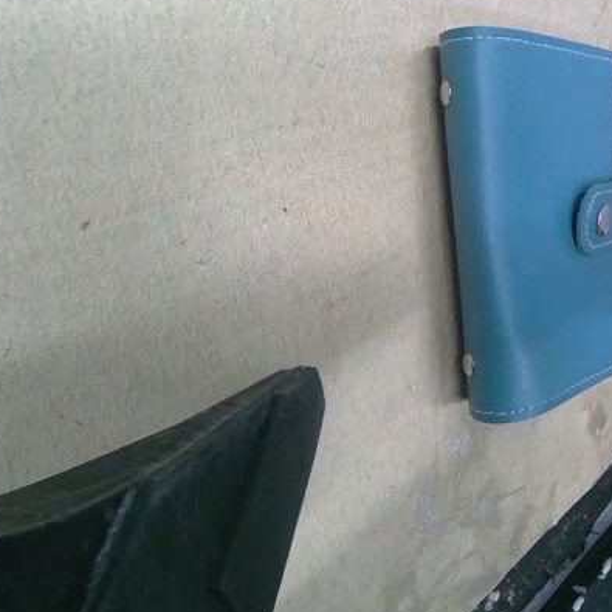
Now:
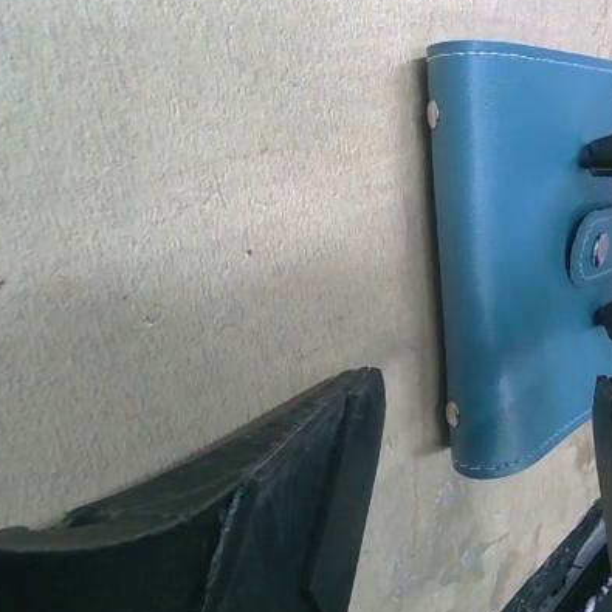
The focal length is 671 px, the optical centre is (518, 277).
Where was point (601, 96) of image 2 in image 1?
[603, 83]
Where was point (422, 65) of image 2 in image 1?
[434, 51]
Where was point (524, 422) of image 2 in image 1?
[537, 374]
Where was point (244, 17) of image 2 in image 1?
[277, 8]
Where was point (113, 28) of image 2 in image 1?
[172, 17]
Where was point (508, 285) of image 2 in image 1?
[514, 245]
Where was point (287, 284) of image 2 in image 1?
[318, 239]
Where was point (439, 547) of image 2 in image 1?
[459, 491]
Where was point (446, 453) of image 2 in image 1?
[464, 404]
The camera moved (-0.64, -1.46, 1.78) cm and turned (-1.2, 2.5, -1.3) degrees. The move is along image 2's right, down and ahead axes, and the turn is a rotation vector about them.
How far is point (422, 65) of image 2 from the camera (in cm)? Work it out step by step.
Match in image 1: (434, 51)
Lens distortion: small
With the camera's turn undone = (434, 51) rotated by (1.2, -2.5, 1.3) degrees = (409, 32)
Shift in y = 32 - 65 = -33 px
Pixels from centre = 32 - 277 = -245 px
Depth = (focal length * move down - pixels from centre * move ahead) / shift = (671 * (-1.46) - (-245) * 1.78) / (-33) = (-979.66 - (-436.1)) / (-33) = -543.56 / (-33) = 16.5 cm
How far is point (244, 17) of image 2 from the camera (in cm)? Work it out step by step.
Match in image 1: (277, 8)
Lens distortion: small
With the camera's turn undone = (277, 8) rotated by (1.2, -2.5, 1.3) degrees = (248, -19)
Shift in y = -19 - 17 = -36 px
Pixels from centre = -19 - 277 = -296 px
Depth = (focal length * move down - pixels from centre * move ahead) / shift = (671 * (-1.46) - (-296) * 1.78) / (-36) = (-979.66 - (-526.88)) / (-36) = -452.78 / (-36) = 12.6 cm
